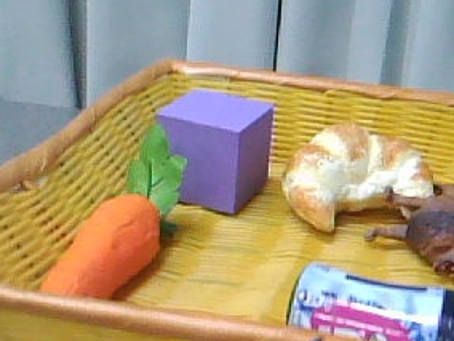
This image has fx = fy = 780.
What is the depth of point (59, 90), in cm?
79.5
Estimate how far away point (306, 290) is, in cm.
32.6
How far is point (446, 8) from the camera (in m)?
0.712
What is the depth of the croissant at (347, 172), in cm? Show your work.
Actual size ≈ 9.3 cm
Opposite edges: (285, 195), (414, 148)
Size in pixels = √((414 − 285)² + (195 − 148)²) = 137 px
Distance from the camera = focal length × actual size / size in pixels = 780 × 9.3 / 137 = 52.9 cm
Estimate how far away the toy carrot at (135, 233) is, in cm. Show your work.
Actual size ≈ 3.9 cm
Opposite edges: (98, 206), (158, 249)
Size in pixels = √((158 − 98)² + (249 − 206)²) = 74 px
Distance from the camera = focal length × actual size / size in pixels = 780 × 3.9 / 74 = 41.1 cm
